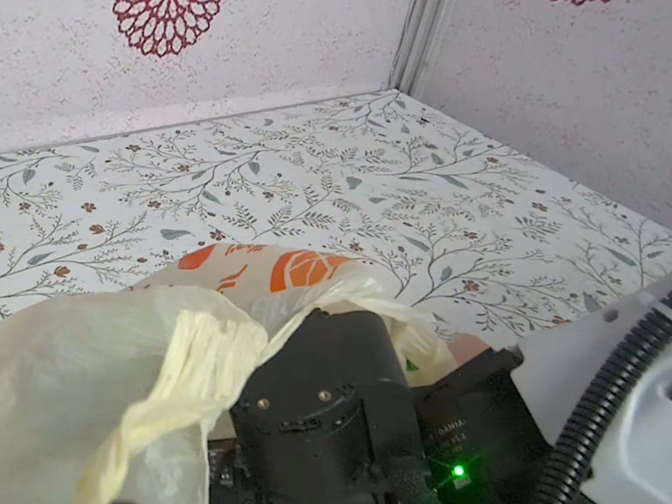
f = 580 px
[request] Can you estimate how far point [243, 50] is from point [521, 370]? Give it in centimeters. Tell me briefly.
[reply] Straight-line distance, point [521, 370] to point [243, 50]: 71.1cm.
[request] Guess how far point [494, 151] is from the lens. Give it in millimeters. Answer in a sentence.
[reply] Point [494, 151] sits 870mm from the camera.
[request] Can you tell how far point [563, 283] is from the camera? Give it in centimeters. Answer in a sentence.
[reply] Point [563, 283] is at a depth of 66.7cm.
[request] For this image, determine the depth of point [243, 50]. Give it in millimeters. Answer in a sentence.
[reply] The z-distance from the camera to point [243, 50] is 832mm.
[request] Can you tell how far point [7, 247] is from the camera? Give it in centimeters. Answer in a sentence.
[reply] The camera is separated from point [7, 247] by 48.5cm.
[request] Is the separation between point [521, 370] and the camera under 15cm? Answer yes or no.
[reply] no
